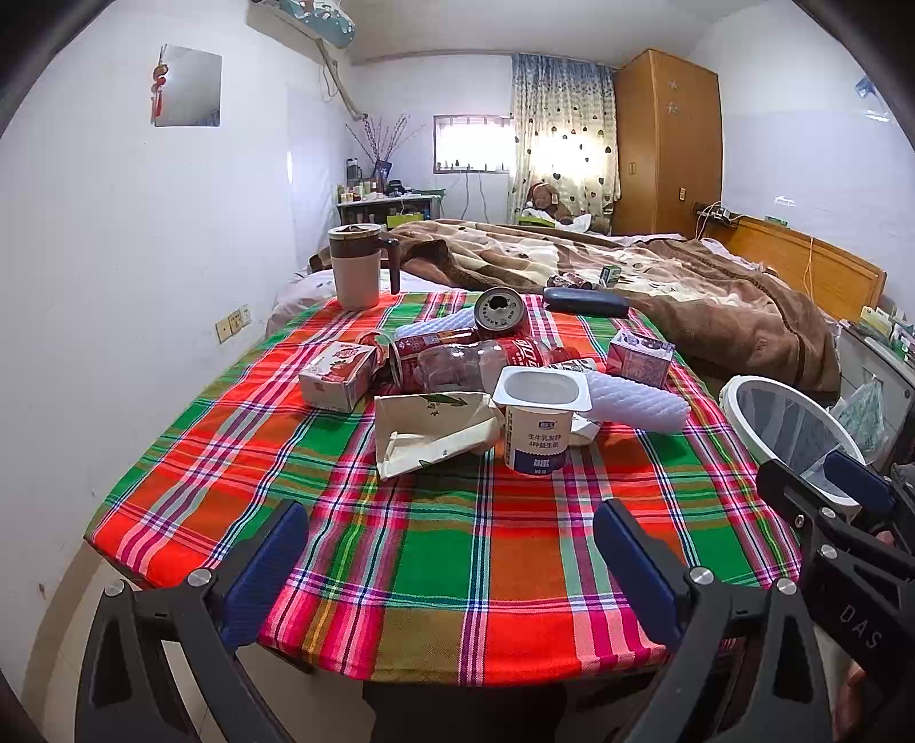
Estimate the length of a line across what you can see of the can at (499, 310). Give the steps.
Real size: about 4.9 cm
Edge pixels: (474, 318), (524, 304)
Apparent size = sqrt((524 - 474)^2 + (318 - 304)^2) = 52 px
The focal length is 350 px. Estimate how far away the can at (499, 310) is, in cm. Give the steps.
Distance = focal length * real size / apparent size = 350 * 4.9 / 52 = 33.0 cm
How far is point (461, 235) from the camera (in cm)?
136.9
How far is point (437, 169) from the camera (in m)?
2.362
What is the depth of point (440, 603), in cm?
15.7
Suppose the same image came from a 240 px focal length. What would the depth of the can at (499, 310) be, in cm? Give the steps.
Distance = focal length * real size / apparent size = 240 * 4.9 / 52 = 22.6 cm
